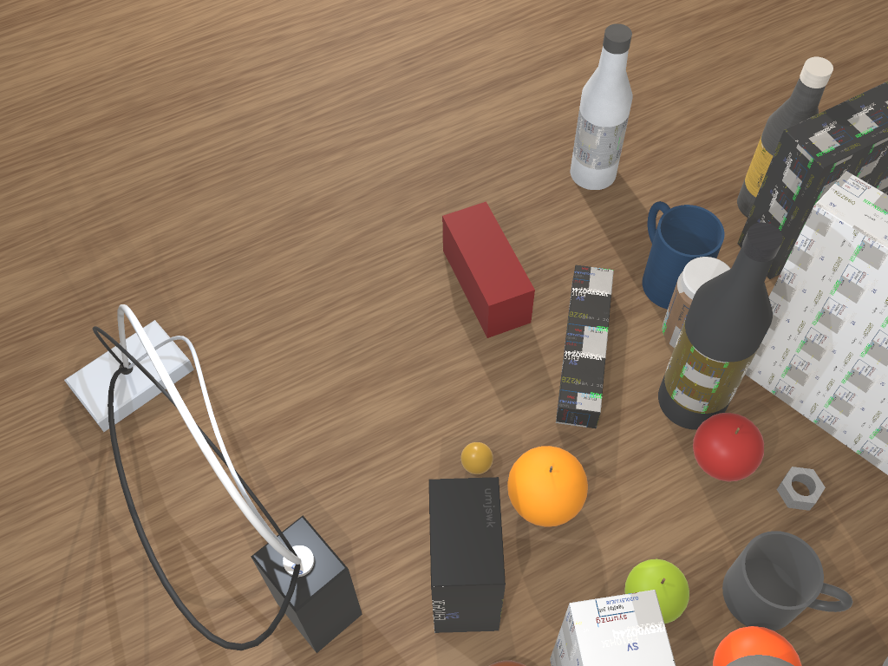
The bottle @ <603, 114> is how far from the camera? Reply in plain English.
The camera is separated from the bottle @ <603, 114> by 44.4in.
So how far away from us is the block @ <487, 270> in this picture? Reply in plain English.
In this image, the depth of the block @ <487, 270> is roughly 43.0in.
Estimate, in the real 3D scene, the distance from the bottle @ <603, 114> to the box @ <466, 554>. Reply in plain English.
Between the bottle @ <603, 114> and the box @ <466, 554>, the distance is 22.1in.
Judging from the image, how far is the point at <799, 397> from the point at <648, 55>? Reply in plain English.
Going straight from the point at <799, 397> to the point at <648, 55> covers 22.6in.
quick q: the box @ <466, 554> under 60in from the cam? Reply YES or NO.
YES.
